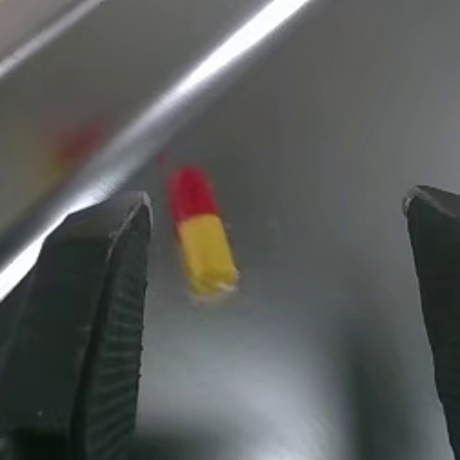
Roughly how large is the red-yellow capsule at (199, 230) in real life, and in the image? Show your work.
Actual span ≈ 2.2 cm
Endpoints: (182, 170), (217, 294)
Apparent span = √((217 - 182)² + (294 - 170)²) = 129 px
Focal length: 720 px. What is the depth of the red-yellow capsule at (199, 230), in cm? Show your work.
Distance from the camera = focal length · actual span / apparent span = 720 · 2.2 / 129 = 12.3 cm
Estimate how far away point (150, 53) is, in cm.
13.0
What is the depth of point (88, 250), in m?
0.075
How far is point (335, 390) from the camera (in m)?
0.109
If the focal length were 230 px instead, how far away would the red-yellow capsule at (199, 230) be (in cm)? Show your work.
Distance from the camera = focal length · actual span / apparent span = 230 · 2.2 / 129 = 3.9 cm
